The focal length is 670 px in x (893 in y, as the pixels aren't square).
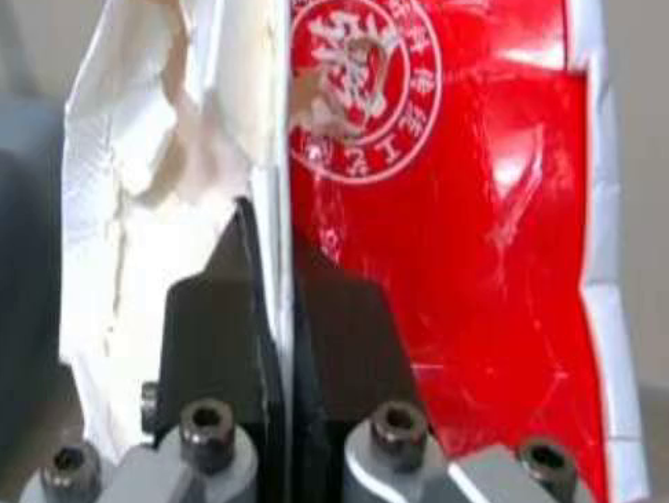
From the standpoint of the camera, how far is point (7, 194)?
889mm

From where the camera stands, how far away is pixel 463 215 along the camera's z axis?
0.158m

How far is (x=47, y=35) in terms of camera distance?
1.016 metres

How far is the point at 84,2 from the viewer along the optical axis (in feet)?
3.160

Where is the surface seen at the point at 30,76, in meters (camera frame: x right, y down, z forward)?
(-0.510, -0.223, 1.071)

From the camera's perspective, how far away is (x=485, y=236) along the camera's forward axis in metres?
0.157

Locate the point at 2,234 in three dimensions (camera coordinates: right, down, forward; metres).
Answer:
(-0.442, -0.018, 0.837)

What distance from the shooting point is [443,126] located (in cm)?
15.9

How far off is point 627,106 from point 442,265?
2.270ft

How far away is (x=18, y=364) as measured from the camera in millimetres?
854

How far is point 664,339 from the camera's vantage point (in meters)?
0.885

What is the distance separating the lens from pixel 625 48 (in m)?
0.750

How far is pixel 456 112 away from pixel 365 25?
0.082ft

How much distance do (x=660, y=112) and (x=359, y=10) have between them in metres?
0.694

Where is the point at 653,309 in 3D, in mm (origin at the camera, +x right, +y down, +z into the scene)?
(371, 53, 872)
